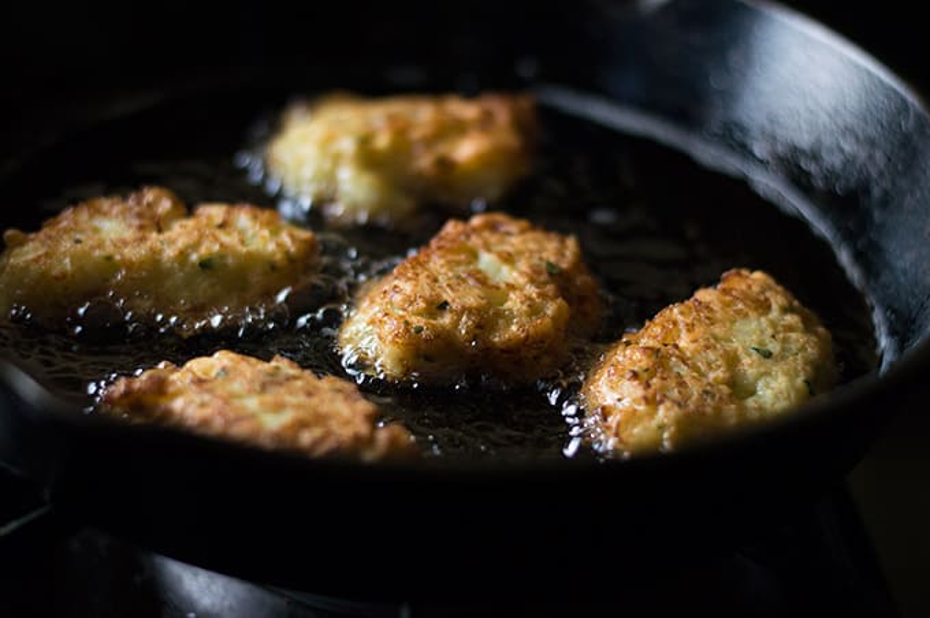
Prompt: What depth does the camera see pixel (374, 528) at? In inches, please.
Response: about 14.0 in

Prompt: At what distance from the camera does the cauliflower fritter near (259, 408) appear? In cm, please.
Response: about 39.9 cm

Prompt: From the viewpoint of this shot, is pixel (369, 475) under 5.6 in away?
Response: nope

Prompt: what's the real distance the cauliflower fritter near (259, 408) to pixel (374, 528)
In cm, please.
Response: about 5.7 cm

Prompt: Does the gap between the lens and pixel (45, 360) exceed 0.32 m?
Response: yep

